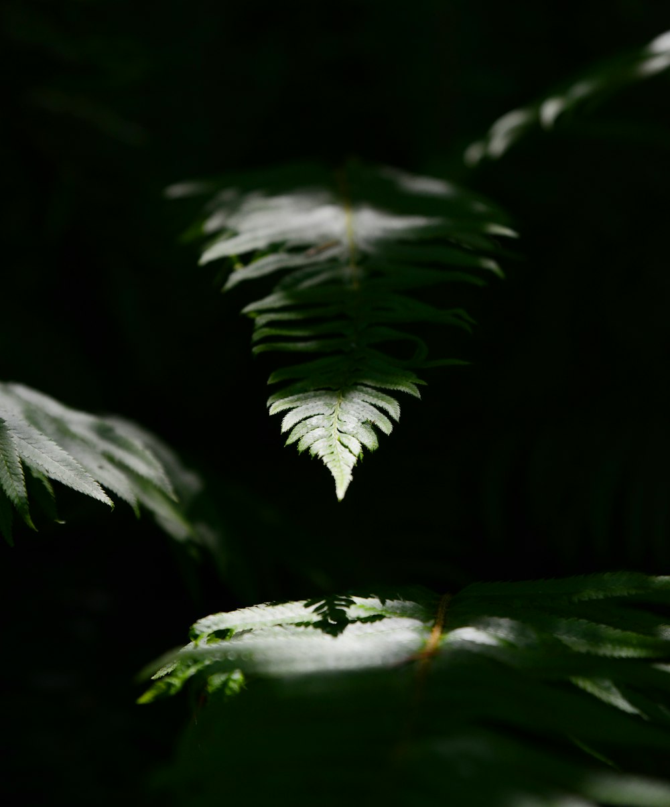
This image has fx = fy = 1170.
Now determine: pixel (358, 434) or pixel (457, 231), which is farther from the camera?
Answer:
Pixel (457, 231).
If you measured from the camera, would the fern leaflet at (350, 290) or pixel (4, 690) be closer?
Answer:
The fern leaflet at (350, 290).
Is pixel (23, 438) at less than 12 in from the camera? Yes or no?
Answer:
No.
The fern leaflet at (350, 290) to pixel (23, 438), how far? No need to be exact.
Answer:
6 in.
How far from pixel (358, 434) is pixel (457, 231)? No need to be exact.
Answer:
6 in.
